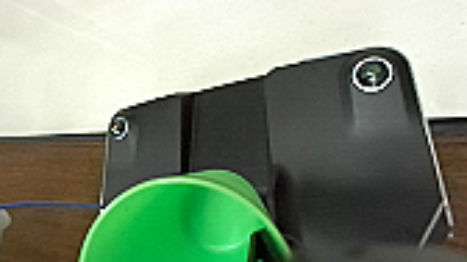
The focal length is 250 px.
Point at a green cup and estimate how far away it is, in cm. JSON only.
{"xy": [184, 224], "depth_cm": 18.1}
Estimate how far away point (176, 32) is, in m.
0.925
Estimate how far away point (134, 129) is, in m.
0.600
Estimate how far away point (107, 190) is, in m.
0.599
